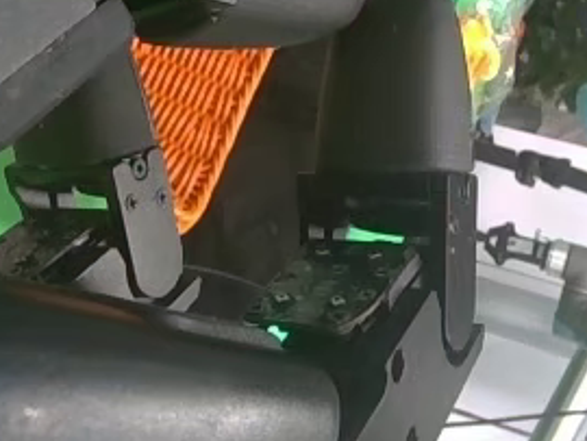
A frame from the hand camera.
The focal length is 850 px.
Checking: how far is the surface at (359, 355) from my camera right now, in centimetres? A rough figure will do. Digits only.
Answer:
13
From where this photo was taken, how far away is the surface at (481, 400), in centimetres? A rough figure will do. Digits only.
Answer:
187
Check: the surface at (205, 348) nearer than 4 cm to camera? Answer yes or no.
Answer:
no
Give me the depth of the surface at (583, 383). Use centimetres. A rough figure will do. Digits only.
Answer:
140
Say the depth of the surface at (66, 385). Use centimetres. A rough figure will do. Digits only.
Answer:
8
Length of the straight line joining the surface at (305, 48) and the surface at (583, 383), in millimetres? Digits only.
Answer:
764
